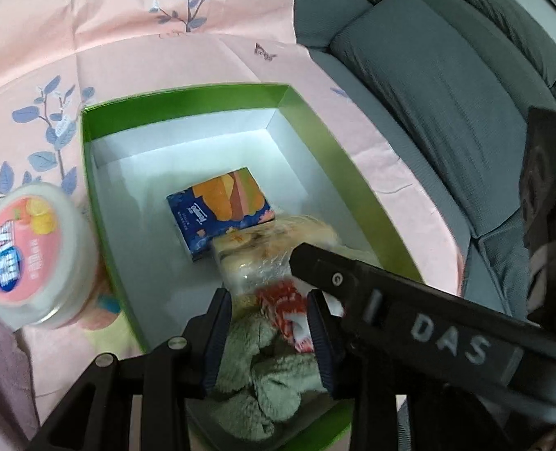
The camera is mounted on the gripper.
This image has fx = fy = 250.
- What's the distance to the spot at column 170, row 219 from the camera position?
- ~19.4 centimetres.
- Find which of the spot at column 260, row 432 and the spot at column 181, row 82 lies farther from the camera.
- The spot at column 181, row 82.
- For the spot at column 397, row 119 and the spot at column 321, row 105, which is farther from the camera?
- The spot at column 397, row 119.
- what depth is the spot at column 343, row 102 at
- ~43.9 centimetres.
- How far away does the spot at column 390, row 98 sit from the point where this was shot?
- ~51.9 centimetres.
